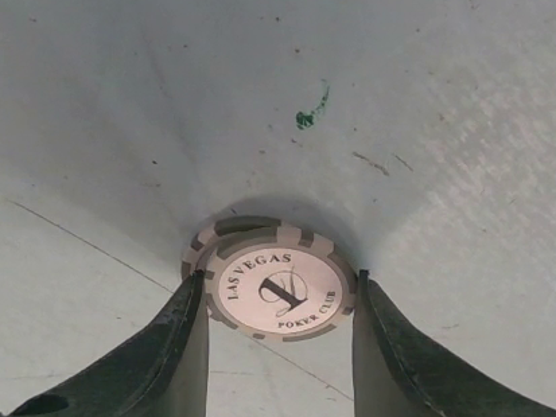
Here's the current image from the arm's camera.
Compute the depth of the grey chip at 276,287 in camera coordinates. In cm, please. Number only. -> 15.0
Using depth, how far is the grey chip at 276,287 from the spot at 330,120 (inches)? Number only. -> 1.9
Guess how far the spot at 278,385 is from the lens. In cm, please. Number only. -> 18.4
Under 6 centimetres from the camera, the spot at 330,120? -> nope
